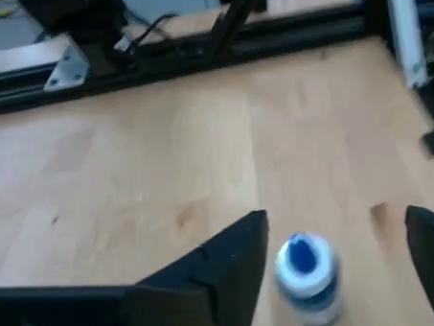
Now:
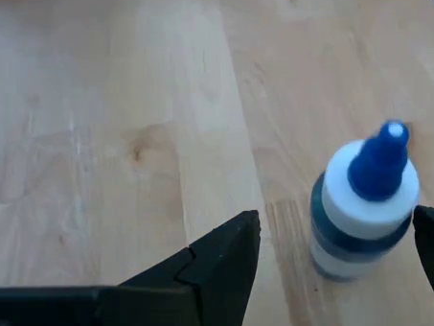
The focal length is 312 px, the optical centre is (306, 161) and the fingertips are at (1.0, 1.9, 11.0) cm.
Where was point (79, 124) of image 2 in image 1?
[144, 198]
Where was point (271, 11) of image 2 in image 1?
[287, 113]
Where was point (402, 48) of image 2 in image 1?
[384, 142]
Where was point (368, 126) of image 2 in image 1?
[350, 206]
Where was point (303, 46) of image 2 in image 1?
[307, 141]
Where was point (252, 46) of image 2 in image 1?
[270, 140]
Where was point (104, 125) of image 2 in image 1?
[161, 199]
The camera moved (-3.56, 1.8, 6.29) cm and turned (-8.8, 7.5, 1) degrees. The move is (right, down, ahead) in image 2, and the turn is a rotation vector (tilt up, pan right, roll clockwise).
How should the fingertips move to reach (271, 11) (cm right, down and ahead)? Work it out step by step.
Match in image 1: (287, 113)
Lens distortion: small
Corrected for the turn = (287, 113) rotated by (8.8, -7.5, -1) degrees = (243, 62)
Parallax in y = 62 - 11 = 51 px
Pixels from centre = 62 - 161 = -99 px
Depth = (focal length * move down - pixels from centre * move ahead) / parallax = (312 * 1.8 - (-99) * 6.29) / 51 = (561.6 - (-622.71)) / 51 = 1184.31 / 51 = 23.2 cm
Right of the camera = (x - centre x) * depth / focal length = (271 - 306) * 23.2 / 312 = -2.6 cm
Down from the camera = (y - centre y) * depth / focal length = (11 - 161) * 23.2 / 312 = -11.2 cm
From the fingertips = (right, down, depth) - fingertips = (-2.6, -11.2, 23.2) - (1.0, 1.9, 11.0) = (-3.6, -13.1, 12.2) cm
Would closing now pinch that exact spot? no
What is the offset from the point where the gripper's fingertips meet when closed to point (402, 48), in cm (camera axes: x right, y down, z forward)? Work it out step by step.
Match in image 1: (384, 142)
Lens distortion: small
Corrected for the turn = (384, 142) rotated by (8.8, -7.5, -1) degrees = (342, 93)
Parallax in x = 342 - 402 = -60 px
Pixels from centre = 342 - 306 = 36 px
Depth = (focal length * move right - pixels from centre * move ahead) / parallax = (312 * (-3.56) - 36 * 6.29) / (-60) = (-1110.72 - 226.44) / (-60) = -1337.16 / (-60) = 22.3 cm
Right of the camera ~ 7.0 cm
Down from the camera ~ -8.2 cm
From the fingertips = (right, down, depth) - fingertips = (7.0, -8.2, 22.3) - (1.0, 1.9, 11.0) = (6.0, -10.1, 11.3) cm
Would closing now pinch that exact spot? no
